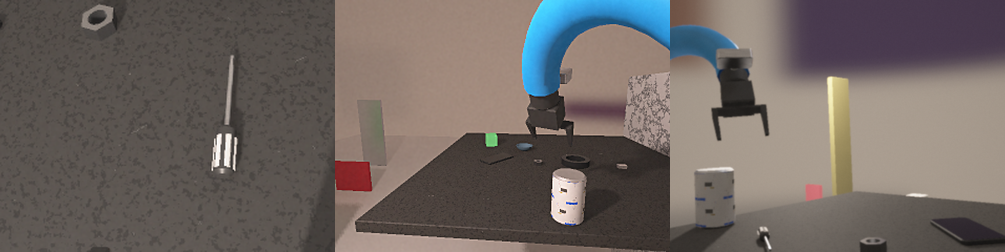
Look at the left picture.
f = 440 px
Q: How much is the distance from the screwdriver at (225,137) to the nut at (97,17)? Give it in mm. Digits only.
A: 200
Q: I'd like to know how much farther the nut at (97,17) is than the screwdriver at (225,137) from where the camera is. Give it in mm. Digits only.
A: 106
Q: Which has the larger distance to the camera, point (41,9) or point (126,96)?
A: point (41,9)
Q: Tell me the distance between point (175,245) and point (126,96). Give it in mm. Digits only.
A: 144
Q: Depth estimate for point (175,245), please. Give it in mm. Digits only.
A: 321
Q: Say how far point (67,115) is from point (41,9). Give it in mm. Digits only.
A: 158
Q: Camera distance of point (67,115)? Give it in mm. Digits only.
A: 399
Q: what is distance of point (289,110) to the camera
Give it in mm. Digits only.
A: 359
